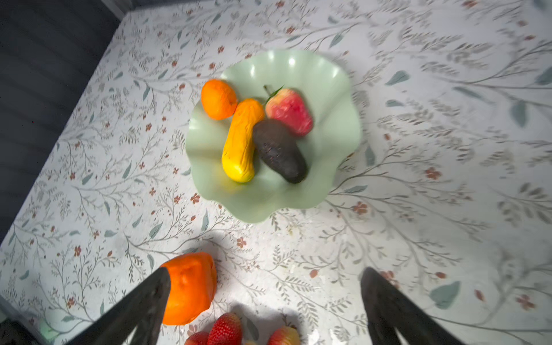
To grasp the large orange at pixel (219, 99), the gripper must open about 47 mm.
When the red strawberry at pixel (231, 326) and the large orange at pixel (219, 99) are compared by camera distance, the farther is the large orange.
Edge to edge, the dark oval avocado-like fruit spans 48 mm.
